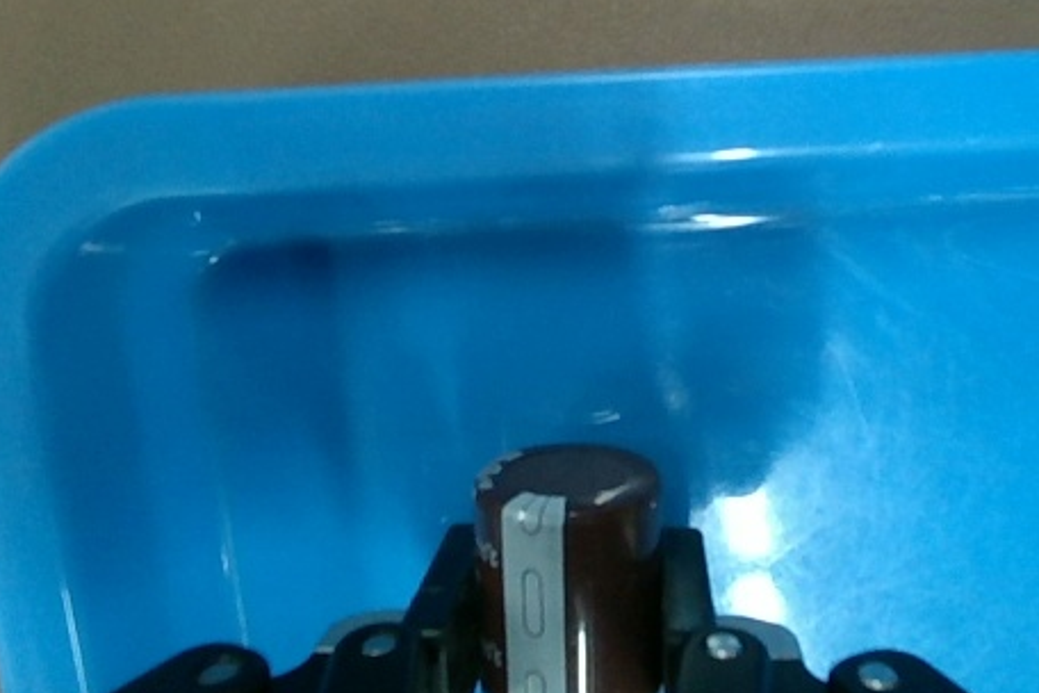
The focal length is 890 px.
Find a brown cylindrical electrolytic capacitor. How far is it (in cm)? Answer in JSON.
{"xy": [566, 509], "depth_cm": 12.6}
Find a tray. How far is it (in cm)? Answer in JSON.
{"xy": [971, 338], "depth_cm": 15.6}
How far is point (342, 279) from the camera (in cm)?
15.0
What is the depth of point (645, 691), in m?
0.135
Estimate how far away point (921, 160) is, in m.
0.122
